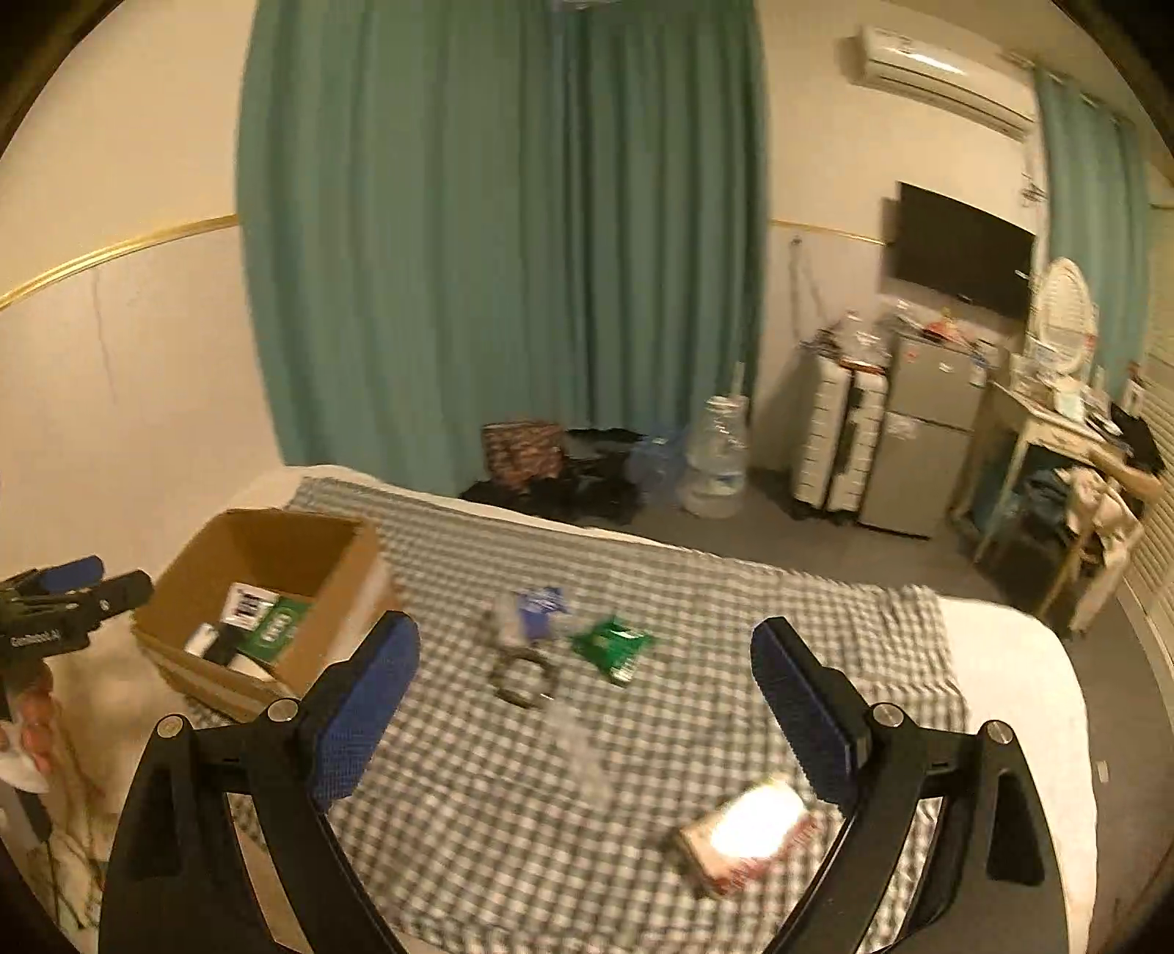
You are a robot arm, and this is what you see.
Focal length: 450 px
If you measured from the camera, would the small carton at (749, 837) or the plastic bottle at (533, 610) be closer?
The small carton.
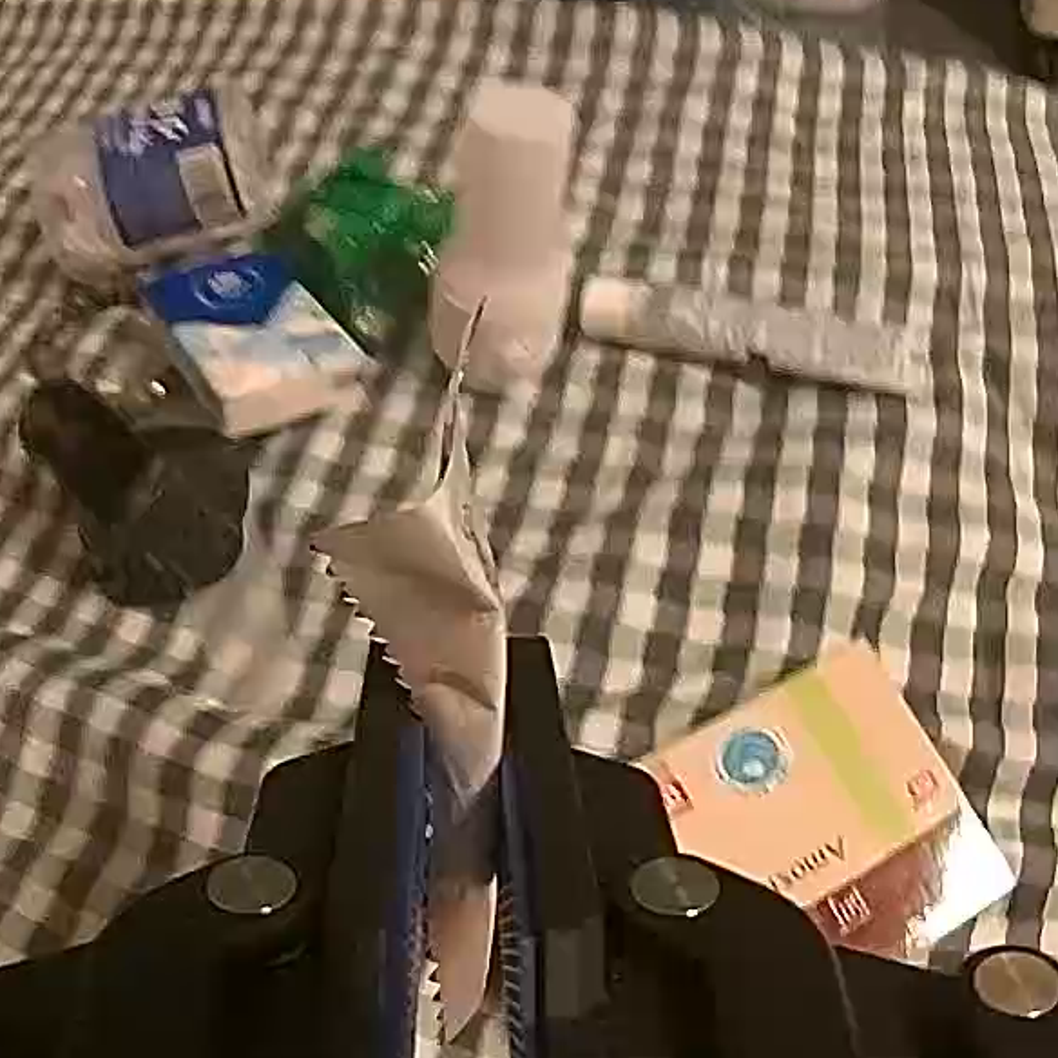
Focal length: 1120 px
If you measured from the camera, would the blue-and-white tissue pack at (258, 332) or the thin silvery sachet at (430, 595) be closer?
The thin silvery sachet.
